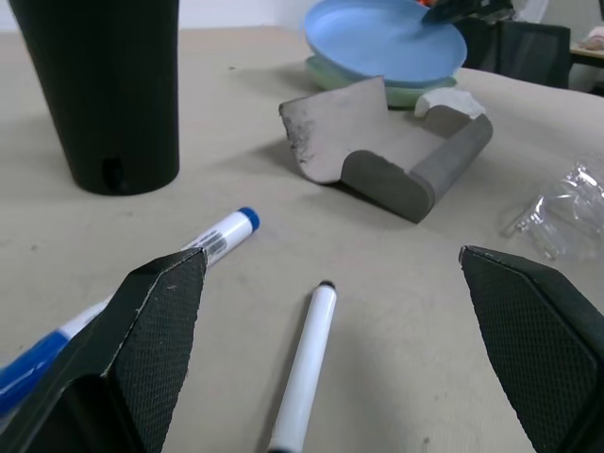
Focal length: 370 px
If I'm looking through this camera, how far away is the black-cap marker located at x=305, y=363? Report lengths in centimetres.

12.0 centimetres.

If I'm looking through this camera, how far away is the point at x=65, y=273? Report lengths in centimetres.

15.1 centimetres.

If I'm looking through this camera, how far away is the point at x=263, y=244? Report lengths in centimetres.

18.1 centimetres.

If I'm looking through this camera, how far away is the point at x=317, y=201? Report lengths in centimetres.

22.0 centimetres.

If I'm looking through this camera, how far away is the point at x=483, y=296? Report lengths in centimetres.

8.7 centimetres.

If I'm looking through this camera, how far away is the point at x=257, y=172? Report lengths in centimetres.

24.2 centimetres.

